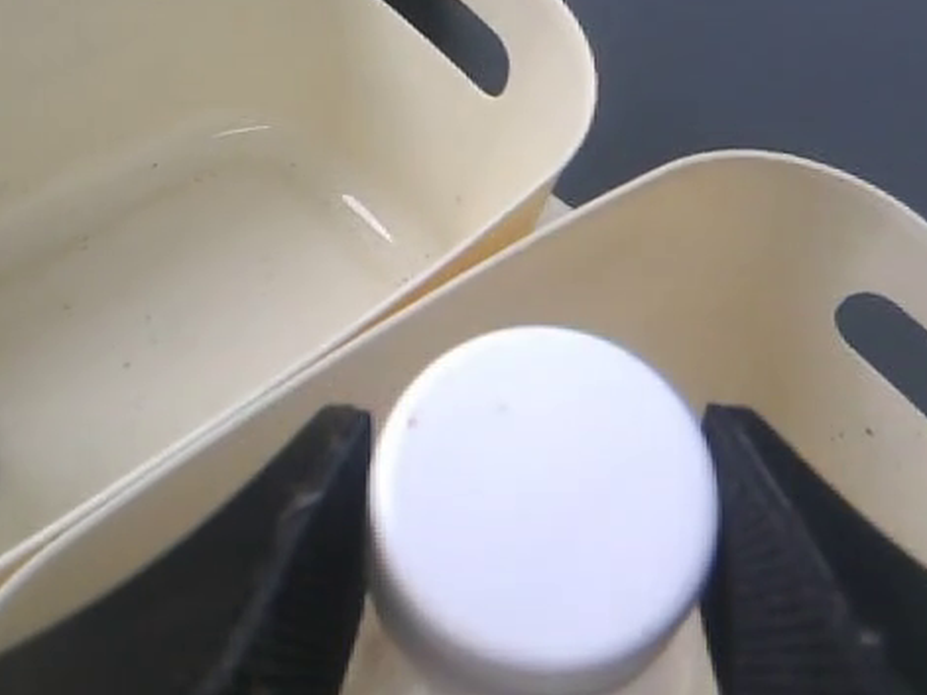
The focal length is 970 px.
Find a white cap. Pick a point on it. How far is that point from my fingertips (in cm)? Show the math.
Where the fingertips would meet: at (539, 473), depth ≈ 12.0 cm
White cap: at (544, 493), depth ≈ 10.7 cm
Forward = object depth - fingertip depth = 10.7 - 12.0 = -1.3 cm
Right of the fingertips ≈ 0.1 cm
Down from the fingertips ≈ -0.1 cm
Straight-line distance = √(forward² + right² + down²) = √((-1.3)² + 0.1² + (-0.1)²) = 1.3 cm
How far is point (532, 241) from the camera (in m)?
0.224
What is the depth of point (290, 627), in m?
0.086
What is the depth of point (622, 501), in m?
0.107
